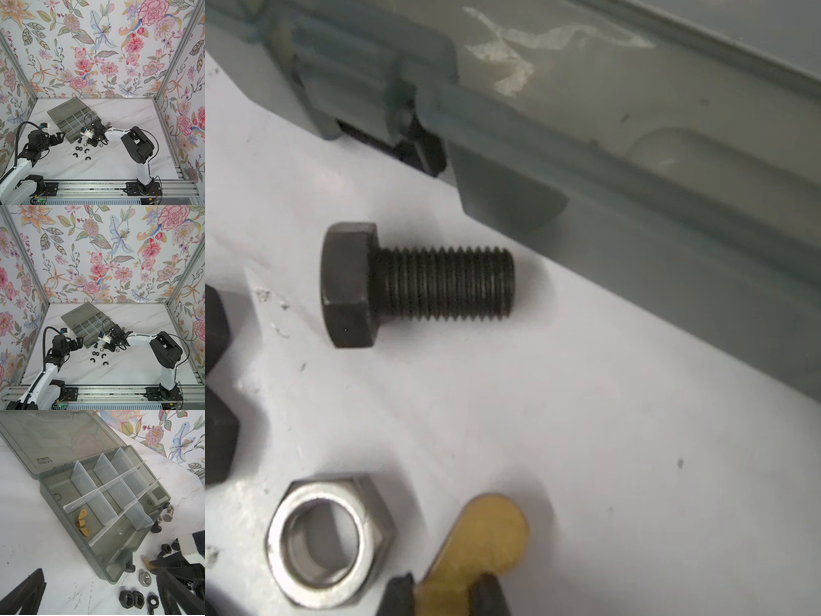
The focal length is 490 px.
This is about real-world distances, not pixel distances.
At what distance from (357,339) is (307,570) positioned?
0.154 feet

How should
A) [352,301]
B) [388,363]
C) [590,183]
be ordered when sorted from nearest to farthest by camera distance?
[590,183], [352,301], [388,363]

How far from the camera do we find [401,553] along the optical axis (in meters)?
0.106

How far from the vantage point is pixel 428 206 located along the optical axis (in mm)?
121

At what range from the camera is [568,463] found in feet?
0.362

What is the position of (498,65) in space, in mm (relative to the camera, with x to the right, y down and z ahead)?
(-5, -58, 127)

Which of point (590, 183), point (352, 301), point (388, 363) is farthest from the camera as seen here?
point (388, 363)

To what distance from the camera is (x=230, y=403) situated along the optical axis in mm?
111

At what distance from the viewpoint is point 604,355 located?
0.115m

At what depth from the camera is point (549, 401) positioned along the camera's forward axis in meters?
0.113

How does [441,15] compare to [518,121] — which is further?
[441,15]

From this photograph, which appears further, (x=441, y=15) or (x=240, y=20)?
(x=441, y=15)

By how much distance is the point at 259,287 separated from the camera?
0.384 ft

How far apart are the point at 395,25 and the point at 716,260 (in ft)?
0.184

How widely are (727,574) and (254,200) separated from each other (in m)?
0.137

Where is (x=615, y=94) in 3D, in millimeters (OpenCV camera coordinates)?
(23, -48, 126)

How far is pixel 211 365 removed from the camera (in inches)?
4.37

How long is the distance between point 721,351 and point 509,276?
0.049 metres

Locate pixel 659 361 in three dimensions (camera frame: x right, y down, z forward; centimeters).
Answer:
(3.1, 1.1, 11.5)

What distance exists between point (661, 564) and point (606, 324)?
48mm

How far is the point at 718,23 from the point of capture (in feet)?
0.413

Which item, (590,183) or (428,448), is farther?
(428,448)

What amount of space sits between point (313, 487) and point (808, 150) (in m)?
0.130
